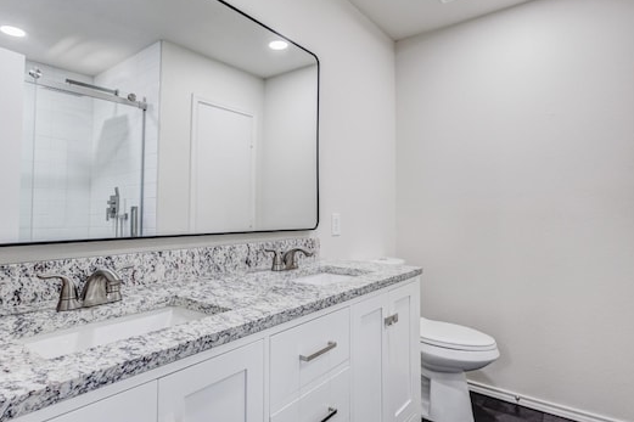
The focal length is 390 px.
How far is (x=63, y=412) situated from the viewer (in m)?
0.56

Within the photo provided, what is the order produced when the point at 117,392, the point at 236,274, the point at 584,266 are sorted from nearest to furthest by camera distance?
the point at 117,392
the point at 236,274
the point at 584,266

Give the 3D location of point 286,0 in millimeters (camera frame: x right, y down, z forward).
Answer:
(-150, -1031, 1868)

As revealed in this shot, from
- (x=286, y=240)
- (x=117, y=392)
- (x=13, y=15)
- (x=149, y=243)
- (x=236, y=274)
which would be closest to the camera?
(x=117, y=392)

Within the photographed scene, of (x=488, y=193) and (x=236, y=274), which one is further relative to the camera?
(x=488, y=193)

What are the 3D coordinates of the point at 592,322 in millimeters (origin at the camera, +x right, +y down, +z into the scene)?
(1498, 609, 2183)

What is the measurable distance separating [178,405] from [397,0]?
2.43 m

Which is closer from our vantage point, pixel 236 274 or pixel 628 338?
pixel 236 274

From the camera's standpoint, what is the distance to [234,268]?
1559 millimetres

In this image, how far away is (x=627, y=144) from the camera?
209cm

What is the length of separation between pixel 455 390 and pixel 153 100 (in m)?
2.05

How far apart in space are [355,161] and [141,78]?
142 cm

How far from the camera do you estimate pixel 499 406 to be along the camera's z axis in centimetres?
234

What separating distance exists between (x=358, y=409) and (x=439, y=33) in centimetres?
246

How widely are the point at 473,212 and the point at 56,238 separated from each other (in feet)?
7.52

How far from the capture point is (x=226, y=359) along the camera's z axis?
0.82 m

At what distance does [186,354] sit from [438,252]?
222cm

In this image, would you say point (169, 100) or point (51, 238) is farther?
point (169, 100)

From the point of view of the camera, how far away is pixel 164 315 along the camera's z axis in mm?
1095

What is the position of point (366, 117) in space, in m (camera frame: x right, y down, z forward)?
(0.32, -0.61, 2.51)

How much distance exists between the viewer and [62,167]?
1.05 meters

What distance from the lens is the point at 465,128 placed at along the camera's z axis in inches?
101

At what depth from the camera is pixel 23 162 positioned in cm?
97
